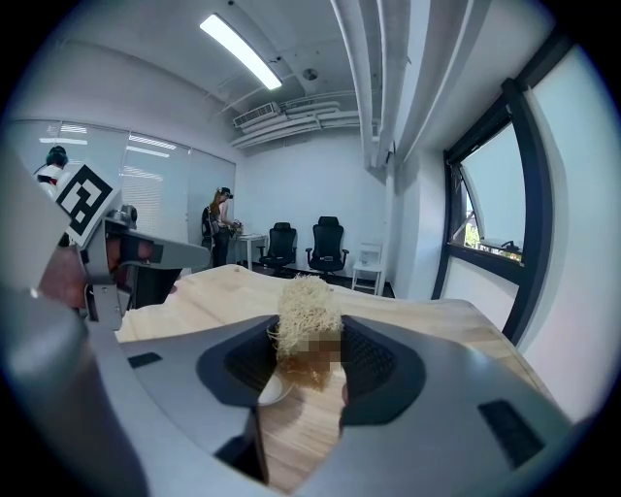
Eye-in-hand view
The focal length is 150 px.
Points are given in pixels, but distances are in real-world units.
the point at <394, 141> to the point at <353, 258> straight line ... 1.88 m.
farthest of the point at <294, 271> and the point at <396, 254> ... The point at <294, 271>.
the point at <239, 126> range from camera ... 2.25 m.
